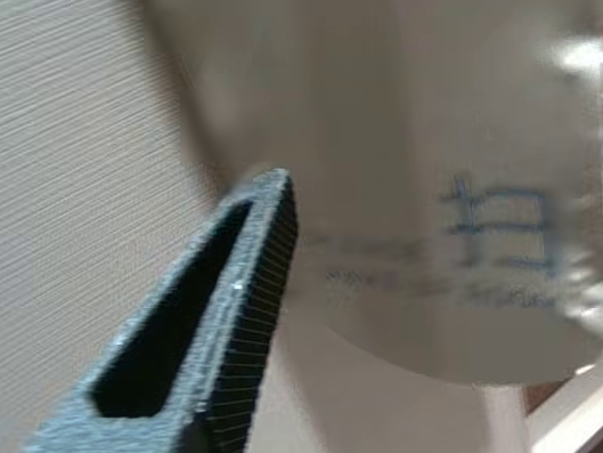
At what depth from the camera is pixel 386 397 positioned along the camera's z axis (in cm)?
30.1

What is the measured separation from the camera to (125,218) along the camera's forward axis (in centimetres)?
21.3

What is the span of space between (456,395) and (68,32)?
221 mm

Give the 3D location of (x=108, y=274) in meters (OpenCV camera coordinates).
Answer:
(-0.050, 0.013, 0.217)

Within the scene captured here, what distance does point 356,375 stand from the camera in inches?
11.24

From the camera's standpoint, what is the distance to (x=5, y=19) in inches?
7.13

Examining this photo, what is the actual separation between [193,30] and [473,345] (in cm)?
10.3

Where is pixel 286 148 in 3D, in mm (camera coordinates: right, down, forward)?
(-3, -19, 186)

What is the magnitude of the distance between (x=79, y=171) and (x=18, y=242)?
0.022 metres

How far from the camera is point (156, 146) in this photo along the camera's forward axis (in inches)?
8.27

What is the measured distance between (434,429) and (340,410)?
0.063 m

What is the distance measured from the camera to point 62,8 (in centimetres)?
18.5

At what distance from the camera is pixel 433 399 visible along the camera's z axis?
320 mm

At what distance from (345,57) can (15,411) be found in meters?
0.130

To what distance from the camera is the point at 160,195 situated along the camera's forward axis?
0.708ft

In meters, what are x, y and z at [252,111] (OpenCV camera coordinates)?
(-0.011, -0.028, 0.186)

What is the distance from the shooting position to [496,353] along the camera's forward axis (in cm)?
18.3
